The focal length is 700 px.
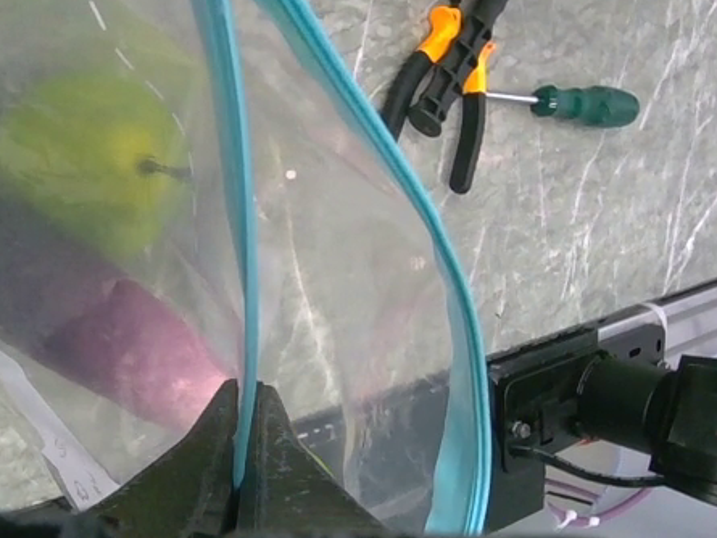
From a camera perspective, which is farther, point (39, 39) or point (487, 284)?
point (487, 284)

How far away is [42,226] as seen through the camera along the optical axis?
291 millimetres

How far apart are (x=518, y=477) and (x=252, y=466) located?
1.461 ft

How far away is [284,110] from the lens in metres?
0.369

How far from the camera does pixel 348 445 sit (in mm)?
408

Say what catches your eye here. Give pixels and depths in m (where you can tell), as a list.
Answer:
- purple food [100,335]
- green-handled screwdriver [567,102]: 0.470 m
- green apple [76,142]

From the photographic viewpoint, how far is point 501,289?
480 millimetres

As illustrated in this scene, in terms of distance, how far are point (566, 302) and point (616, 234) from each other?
0.246 feet

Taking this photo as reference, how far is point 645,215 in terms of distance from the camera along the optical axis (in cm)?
58.0

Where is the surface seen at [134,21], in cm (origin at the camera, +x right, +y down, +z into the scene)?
(-10.0, -11.0, 30.7)

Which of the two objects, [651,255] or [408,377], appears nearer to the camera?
[408,377]

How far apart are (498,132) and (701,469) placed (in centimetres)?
23.9

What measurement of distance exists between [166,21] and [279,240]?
12.0cm

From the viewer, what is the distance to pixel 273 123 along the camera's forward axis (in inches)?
14.41

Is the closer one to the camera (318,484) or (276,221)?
(318,484)

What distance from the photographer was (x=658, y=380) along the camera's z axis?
48.7 cm

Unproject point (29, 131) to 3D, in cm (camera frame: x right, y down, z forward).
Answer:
(-14.1, -5.9, 28.8)

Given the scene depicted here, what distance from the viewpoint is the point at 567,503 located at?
54.8 cm
